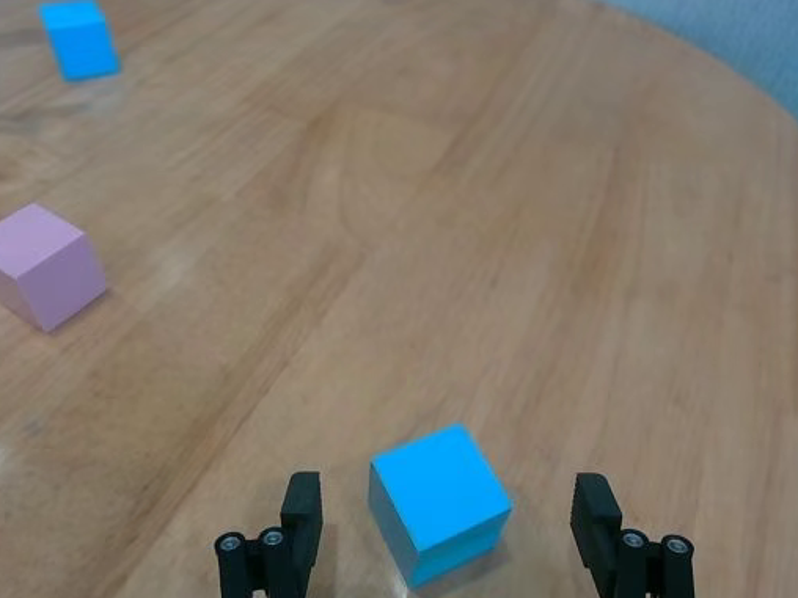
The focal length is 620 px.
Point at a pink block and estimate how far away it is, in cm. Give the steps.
Location: (38, 261)
Edges: (6, 218), (75, 313)
Size in pixels = sqrt((75 - 6)**2 + (313 - 218)**2) = 117 px
True size ~ 4.2 cm
Distance from the camera = focal length * true size / size in pixels = 620 * 4.2 / 117 = 22.3 cm
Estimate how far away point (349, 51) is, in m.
0.398
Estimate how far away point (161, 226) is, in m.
0.278
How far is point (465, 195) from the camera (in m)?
0.308
